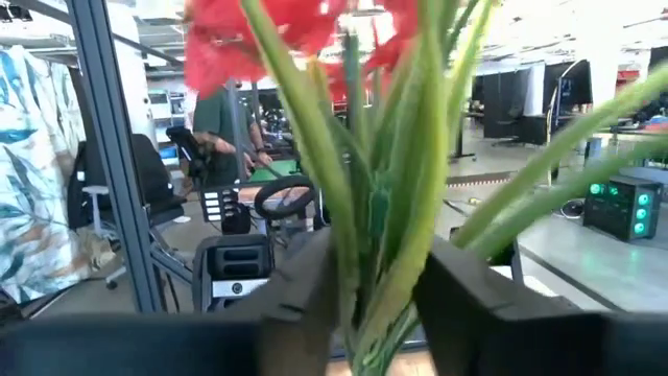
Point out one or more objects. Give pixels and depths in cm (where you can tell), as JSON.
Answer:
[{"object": "metal post", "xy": [110, 157], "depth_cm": 47.3}, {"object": "patterned cloth", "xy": [30, 179], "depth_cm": 243.1}, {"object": "person", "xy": [214, 132]}]

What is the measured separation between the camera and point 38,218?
247.7cm

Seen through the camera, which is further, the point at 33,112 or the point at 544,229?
the point at 544,229

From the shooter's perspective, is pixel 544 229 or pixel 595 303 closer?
pixel 595 303

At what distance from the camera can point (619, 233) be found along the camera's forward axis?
2.742 m

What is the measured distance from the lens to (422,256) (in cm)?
8.5

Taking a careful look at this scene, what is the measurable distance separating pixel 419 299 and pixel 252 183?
194.8 cm

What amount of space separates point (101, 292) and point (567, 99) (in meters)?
4.623

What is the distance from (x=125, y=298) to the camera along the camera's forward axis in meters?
2.494

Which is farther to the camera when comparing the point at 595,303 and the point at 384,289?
the point at 595,303

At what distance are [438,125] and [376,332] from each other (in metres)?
0.062

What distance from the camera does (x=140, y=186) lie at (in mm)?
502

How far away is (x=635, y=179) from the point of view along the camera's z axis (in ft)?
8.941

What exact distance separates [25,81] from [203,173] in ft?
5.451

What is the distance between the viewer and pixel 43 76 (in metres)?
2.579

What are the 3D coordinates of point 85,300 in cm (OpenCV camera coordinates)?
(-185.2, 86.1, 251.1)

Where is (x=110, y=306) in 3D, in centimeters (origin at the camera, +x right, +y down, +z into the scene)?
(-159.1, 86.8, 240.3)

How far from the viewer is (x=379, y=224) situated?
0.094 m
